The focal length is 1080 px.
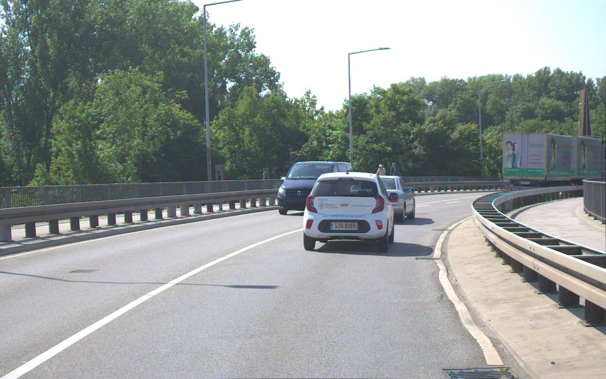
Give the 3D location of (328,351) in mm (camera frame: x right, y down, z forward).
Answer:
(226, 1380, 9059)

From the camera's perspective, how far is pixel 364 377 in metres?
7.91

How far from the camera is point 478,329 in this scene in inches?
404

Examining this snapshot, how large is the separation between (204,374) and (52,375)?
1100mm

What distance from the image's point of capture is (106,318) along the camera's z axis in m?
10.9

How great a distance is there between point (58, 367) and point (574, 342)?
4.14m

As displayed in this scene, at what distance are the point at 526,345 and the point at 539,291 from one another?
350cm

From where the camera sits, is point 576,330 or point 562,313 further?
point 562,313

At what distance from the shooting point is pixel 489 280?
46.4 feet

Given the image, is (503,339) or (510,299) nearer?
(503,339)

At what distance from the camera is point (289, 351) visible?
896cm

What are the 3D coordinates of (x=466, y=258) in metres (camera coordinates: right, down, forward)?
(2.74, 1.19, 17.85)

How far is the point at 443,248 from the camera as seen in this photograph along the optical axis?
68.1 feet

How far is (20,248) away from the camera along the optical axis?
19161 mm

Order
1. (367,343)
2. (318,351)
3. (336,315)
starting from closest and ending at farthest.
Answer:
(318,351), (367,343), (336,315)

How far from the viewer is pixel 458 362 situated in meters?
8.67

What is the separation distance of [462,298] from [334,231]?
23.2 feet

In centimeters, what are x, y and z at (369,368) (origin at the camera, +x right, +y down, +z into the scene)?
(53, 140, 830)

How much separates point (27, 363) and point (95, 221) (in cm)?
2041

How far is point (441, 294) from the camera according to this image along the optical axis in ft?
43.0

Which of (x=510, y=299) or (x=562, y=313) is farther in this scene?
(x=510, y=299)

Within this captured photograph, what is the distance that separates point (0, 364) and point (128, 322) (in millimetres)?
2463

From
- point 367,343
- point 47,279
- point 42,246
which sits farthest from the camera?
point 42,246
